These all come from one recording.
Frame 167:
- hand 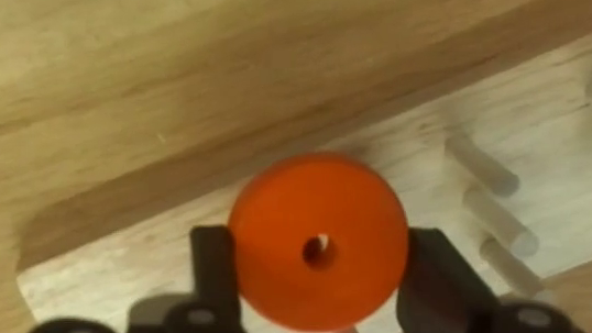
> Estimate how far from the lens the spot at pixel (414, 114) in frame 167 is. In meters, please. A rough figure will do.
0.19 metres
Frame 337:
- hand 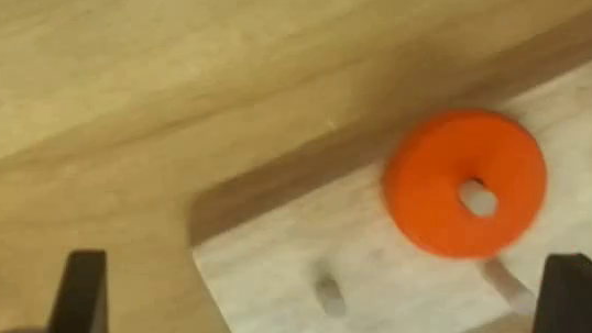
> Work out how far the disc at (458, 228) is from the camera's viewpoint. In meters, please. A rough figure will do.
0.20 metres
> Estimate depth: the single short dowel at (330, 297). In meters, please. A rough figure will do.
0.21 metres
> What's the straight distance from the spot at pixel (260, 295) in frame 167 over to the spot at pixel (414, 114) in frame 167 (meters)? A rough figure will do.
0.06 metres
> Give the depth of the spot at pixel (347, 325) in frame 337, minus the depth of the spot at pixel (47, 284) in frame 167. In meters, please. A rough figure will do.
0.03 metres
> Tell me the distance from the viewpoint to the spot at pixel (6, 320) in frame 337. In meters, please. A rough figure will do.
0.21 metres
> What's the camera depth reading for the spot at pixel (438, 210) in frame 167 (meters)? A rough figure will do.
0.20 metres
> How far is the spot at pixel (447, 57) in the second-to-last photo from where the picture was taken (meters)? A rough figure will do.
0.20 metres
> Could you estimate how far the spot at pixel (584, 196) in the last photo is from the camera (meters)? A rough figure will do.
0.22 metres
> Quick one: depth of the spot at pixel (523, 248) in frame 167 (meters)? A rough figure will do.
0.18 metres
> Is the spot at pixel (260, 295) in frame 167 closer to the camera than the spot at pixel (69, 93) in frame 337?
yes
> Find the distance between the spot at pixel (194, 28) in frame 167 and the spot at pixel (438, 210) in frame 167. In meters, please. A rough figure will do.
0.07 metres
